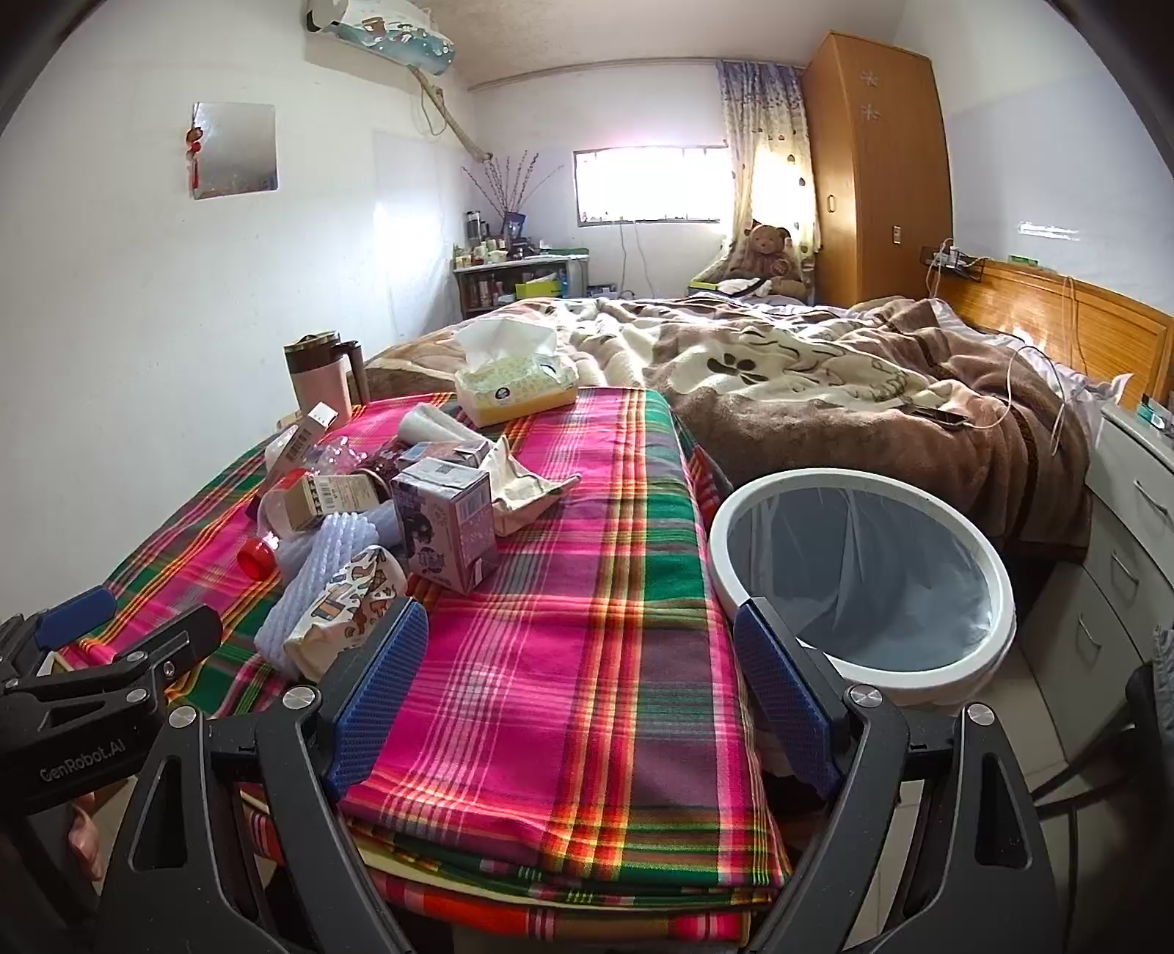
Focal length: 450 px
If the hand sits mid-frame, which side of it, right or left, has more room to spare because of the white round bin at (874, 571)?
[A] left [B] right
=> A
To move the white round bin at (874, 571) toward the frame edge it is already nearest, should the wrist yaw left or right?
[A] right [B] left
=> B
